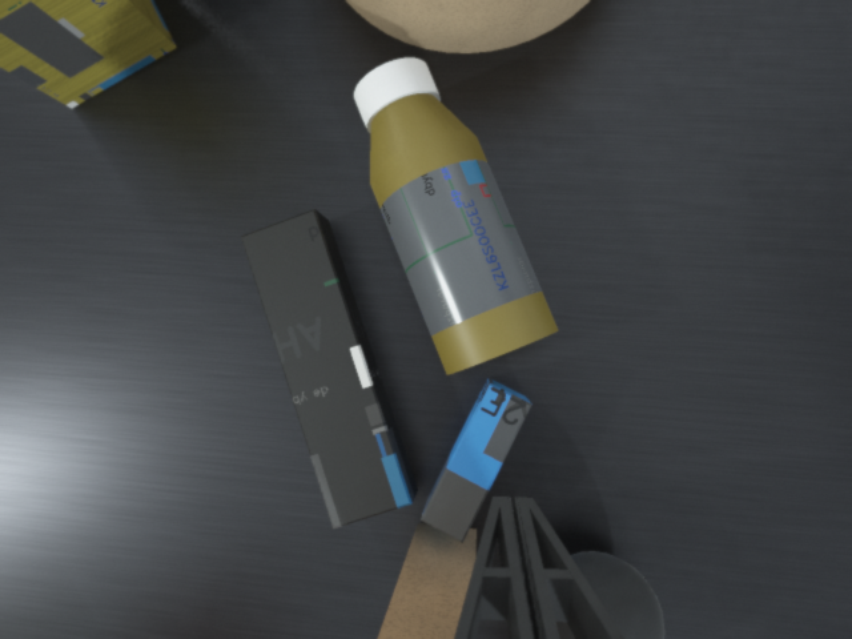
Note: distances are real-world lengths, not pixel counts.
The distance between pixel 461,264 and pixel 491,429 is 5.8 cm.
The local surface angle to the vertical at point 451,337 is 48°.
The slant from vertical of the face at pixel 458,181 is 69°.
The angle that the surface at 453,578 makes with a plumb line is 0°.
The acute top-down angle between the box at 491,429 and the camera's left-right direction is 63°.
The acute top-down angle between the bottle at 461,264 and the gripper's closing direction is 67°.
